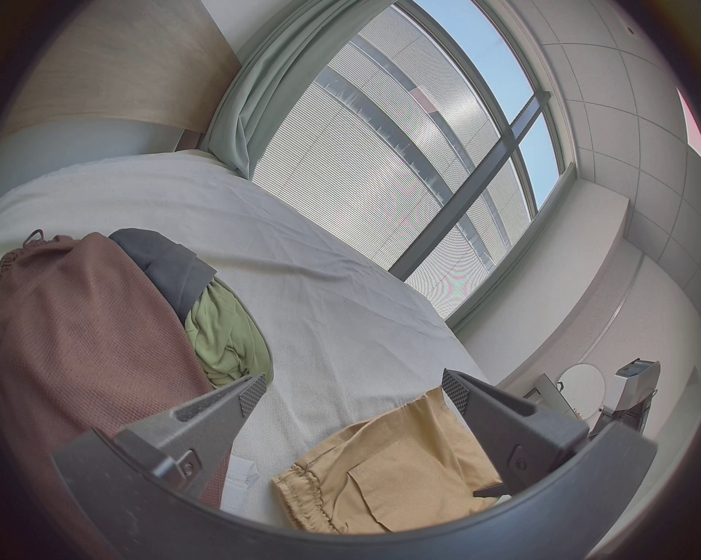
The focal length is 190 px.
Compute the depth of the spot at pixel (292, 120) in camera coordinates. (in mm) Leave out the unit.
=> 785
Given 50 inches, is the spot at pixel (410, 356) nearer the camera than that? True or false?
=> true
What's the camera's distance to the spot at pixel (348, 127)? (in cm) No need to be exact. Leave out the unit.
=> 89
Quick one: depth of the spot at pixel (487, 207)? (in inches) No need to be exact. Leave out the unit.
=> 56
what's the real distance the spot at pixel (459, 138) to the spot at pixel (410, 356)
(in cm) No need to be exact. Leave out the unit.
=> 155
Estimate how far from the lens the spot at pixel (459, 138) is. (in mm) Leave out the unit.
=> 1081
